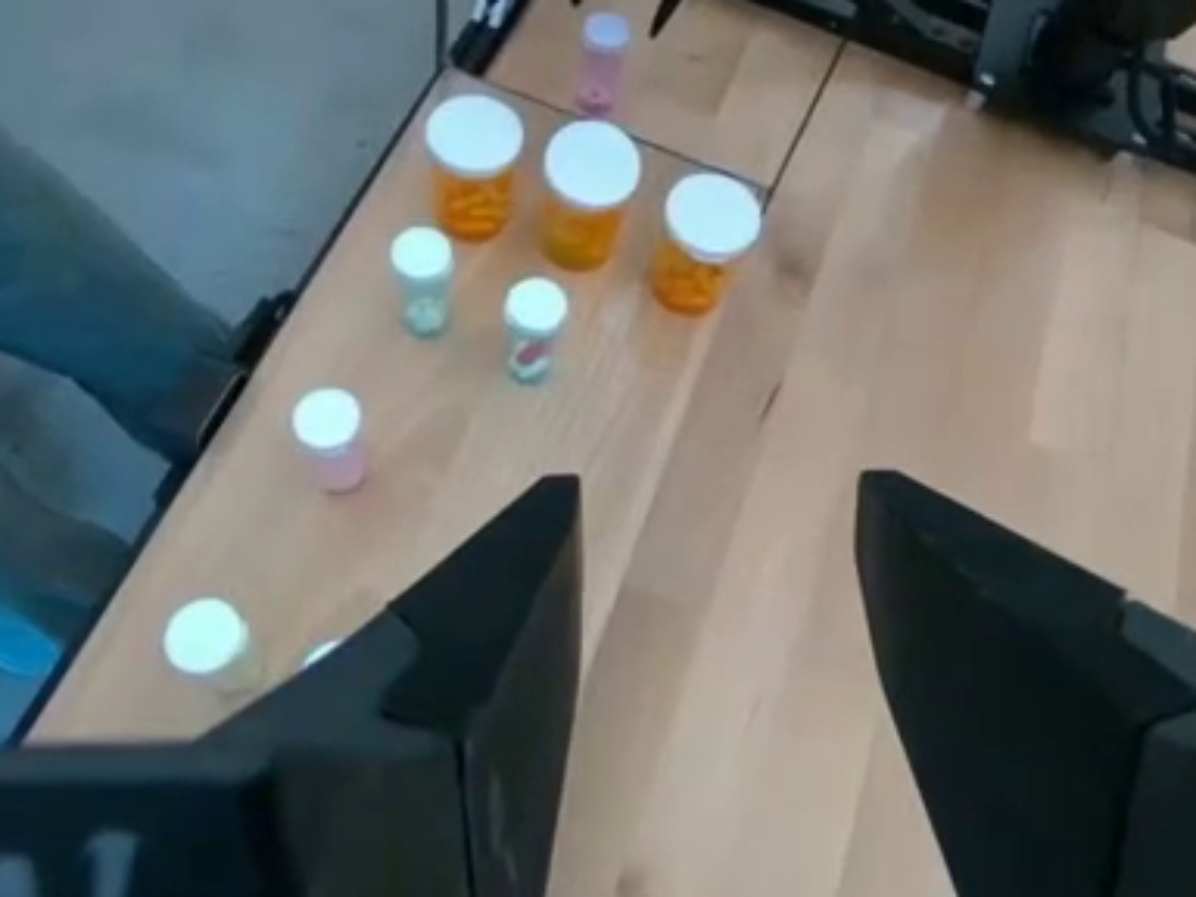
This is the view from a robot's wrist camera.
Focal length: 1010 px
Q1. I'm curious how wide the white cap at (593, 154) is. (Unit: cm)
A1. 4.4 cm

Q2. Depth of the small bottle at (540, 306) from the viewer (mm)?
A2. 445 mm

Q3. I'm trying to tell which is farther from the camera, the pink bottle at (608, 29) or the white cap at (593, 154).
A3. the pink bottle

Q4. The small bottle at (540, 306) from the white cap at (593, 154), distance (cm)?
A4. 8.3 cm

